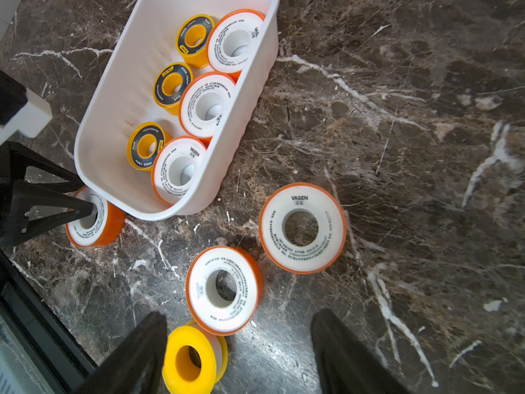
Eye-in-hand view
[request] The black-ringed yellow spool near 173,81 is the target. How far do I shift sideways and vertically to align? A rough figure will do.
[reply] left 84 millimetres and up 84 millimetres
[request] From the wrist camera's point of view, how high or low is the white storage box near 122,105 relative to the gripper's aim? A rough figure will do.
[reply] up 60 millimetres
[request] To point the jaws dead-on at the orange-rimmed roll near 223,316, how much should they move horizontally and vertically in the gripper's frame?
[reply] left 15 millimetres and down 90 millimetres
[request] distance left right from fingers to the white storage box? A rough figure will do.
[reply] left 140 millimetres
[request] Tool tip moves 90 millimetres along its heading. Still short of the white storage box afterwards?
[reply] yep
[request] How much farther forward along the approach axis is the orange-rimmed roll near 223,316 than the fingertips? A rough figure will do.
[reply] 68 millimetres
